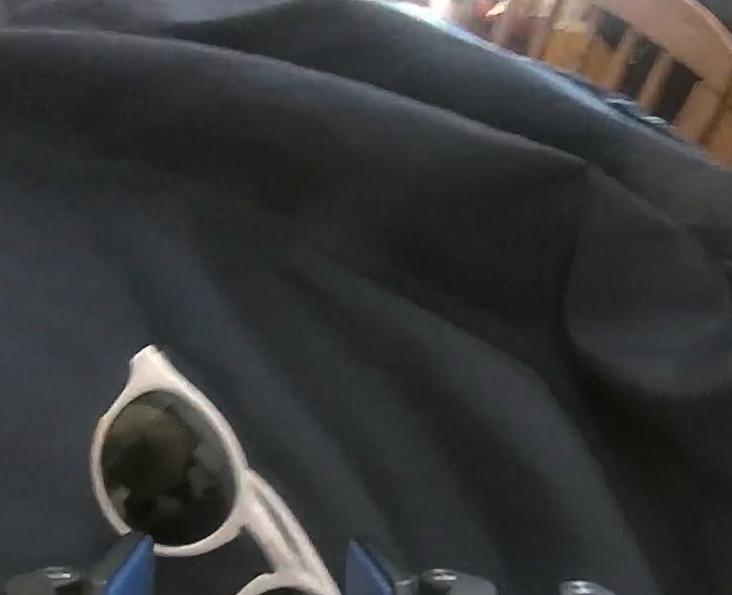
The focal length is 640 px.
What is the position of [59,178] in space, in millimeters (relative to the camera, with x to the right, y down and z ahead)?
(-131, -57, 255)

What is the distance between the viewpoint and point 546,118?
24.5cm

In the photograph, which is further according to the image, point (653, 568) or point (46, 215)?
point (46, 215)

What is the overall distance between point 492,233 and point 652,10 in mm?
628

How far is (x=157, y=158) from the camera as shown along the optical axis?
9.99 inches

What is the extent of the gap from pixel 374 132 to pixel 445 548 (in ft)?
0.492

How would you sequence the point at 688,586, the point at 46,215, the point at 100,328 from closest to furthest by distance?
the point at 688,586, the point at 100,328, the point at 46,215

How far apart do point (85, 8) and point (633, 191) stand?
0.982 feet

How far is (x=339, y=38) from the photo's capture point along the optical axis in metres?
0.278

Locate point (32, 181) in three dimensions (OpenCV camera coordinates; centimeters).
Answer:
(-14.5, -5.6, 25.3)

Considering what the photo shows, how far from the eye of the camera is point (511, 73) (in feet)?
0.840

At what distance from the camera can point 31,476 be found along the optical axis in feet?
0.582

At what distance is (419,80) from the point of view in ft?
0.859

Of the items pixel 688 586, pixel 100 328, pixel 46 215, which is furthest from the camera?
pixel 46 215

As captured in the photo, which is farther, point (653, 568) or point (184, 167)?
point (184, 167)

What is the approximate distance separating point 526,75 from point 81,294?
0.660 feet

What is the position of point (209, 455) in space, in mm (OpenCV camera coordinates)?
(-35, 35, 137)

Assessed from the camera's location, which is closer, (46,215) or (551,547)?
(551,547)

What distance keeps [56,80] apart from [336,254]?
15.0 centimetres

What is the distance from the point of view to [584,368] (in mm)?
223

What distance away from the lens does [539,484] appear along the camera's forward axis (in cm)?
18.8

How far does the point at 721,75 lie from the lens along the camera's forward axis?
0.626 meters

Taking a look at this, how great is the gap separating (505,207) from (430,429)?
0.086 metres
